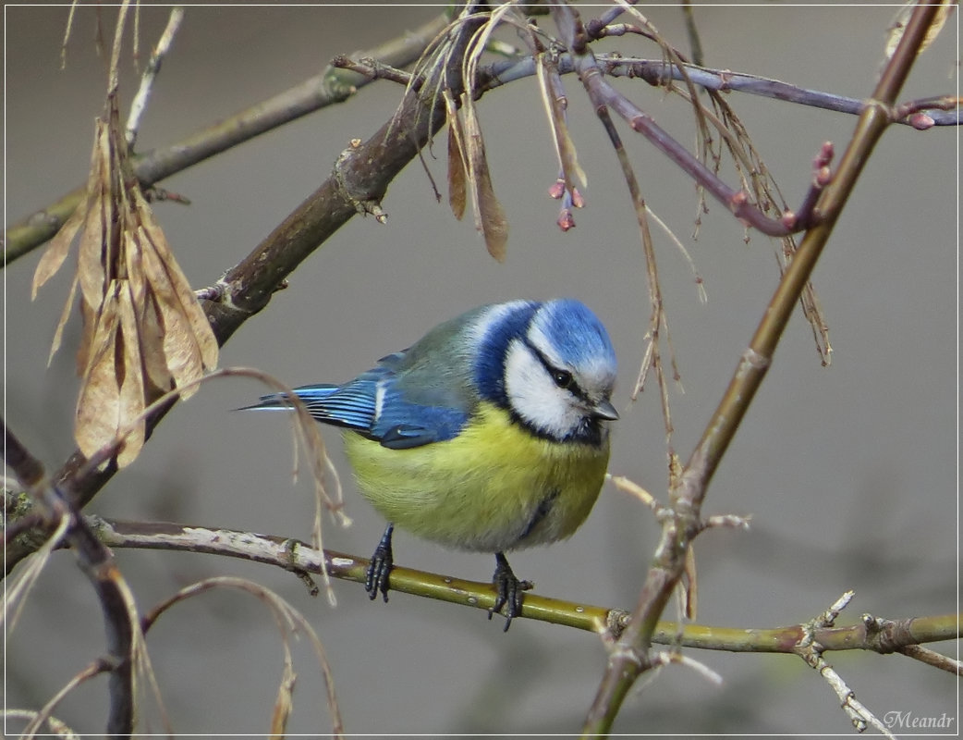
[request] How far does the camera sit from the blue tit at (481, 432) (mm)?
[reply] Depth: 310 mm.
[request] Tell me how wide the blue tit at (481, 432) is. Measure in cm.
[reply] Roughly 5.5 cm.
